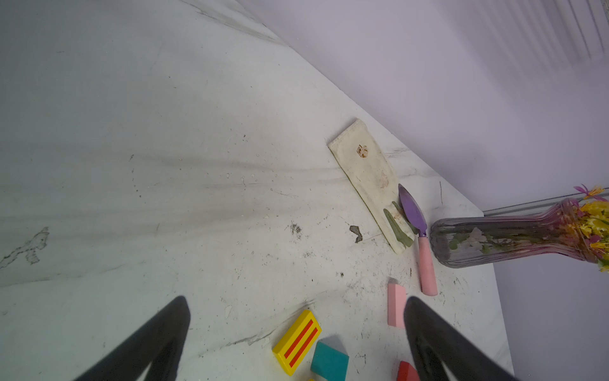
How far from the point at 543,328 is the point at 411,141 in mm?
592

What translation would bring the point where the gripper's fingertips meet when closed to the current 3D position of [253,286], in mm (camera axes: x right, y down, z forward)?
(-52, 57, 155)

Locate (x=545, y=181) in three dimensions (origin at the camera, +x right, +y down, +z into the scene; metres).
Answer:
(0.672, -0.014, 0.585)

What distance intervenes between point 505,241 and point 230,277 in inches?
18.99

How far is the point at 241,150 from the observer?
0.29 meters

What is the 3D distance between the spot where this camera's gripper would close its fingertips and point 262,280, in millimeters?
176

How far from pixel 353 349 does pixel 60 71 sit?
17.70 inches

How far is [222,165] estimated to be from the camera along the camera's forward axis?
26.9 cm

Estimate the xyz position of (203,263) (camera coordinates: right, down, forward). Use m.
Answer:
(-0.102, 0.075, 0.228)

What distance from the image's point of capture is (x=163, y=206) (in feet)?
0.73

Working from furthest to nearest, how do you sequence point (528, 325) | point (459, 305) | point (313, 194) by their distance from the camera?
1. point (528, 325)
2. point (459, 305)
3. point (313, 194)

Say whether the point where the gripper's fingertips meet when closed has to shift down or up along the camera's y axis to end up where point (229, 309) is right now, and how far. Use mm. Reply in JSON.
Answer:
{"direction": "down", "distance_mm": 71}

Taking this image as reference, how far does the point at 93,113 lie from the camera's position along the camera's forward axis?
212 mm

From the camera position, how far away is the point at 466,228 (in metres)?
0.44

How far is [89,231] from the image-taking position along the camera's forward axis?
0.19 metres

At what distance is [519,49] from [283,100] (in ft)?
1.34

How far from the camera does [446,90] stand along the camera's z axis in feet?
1.44

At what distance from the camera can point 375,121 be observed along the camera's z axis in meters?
0.50

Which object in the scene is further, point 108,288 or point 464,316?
point 464,316

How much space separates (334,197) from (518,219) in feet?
1.13

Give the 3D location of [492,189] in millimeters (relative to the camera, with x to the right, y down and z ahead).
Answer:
(585, 6, 649)

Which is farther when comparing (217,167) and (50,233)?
(217,167)

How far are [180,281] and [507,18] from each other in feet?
1.86

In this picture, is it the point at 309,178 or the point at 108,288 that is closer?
the point at 108,288

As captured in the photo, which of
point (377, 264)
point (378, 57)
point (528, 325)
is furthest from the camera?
point (528, 325)

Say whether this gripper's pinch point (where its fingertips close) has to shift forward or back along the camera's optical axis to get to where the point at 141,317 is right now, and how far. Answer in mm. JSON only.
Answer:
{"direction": "forward", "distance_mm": 96}

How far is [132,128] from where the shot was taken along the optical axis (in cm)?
22.7
